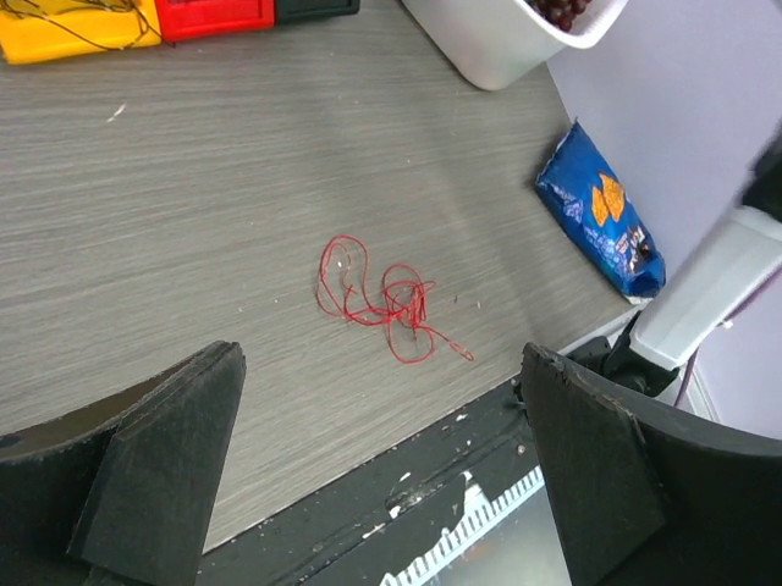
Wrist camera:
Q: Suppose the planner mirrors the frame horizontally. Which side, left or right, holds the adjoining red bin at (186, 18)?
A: Right.
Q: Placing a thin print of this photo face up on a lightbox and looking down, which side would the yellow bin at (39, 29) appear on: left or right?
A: Left.
